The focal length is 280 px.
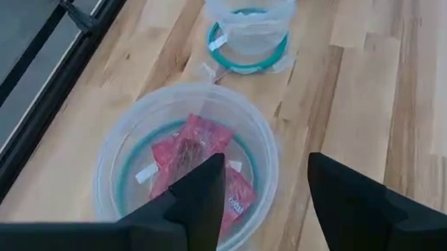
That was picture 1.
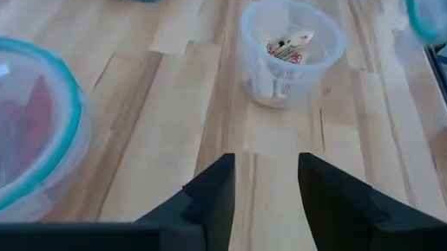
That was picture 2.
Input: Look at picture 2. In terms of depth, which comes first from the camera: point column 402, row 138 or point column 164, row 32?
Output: point column 402, row 138
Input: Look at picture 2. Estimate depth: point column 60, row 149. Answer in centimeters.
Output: roughly 19.5cm
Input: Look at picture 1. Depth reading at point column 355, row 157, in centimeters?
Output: roughly 29.4cm
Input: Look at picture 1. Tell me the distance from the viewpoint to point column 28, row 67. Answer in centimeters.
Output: roughly 162.0cm
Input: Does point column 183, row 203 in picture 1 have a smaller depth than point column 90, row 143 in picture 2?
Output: yes
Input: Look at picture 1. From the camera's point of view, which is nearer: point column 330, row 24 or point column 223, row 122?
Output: point column 223, row 122
